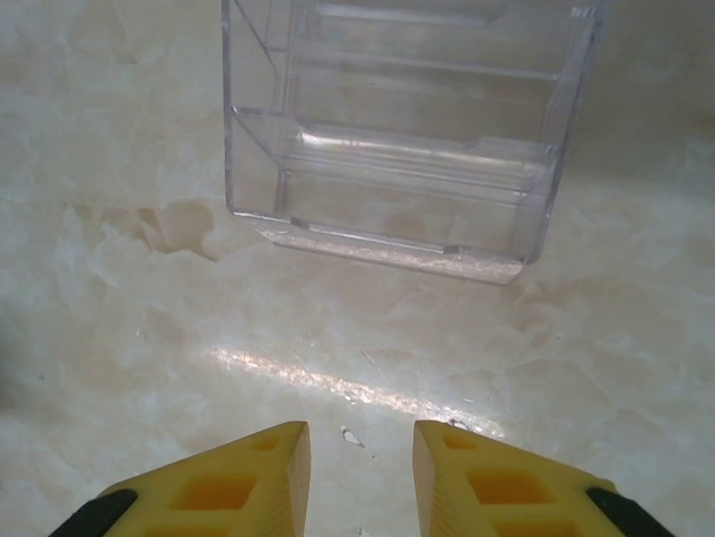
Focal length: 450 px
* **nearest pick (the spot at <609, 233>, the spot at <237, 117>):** The spot at <237, 117>.
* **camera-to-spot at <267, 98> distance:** 19 cm.
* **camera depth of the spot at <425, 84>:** 17 cm.
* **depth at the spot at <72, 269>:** 23 cm.
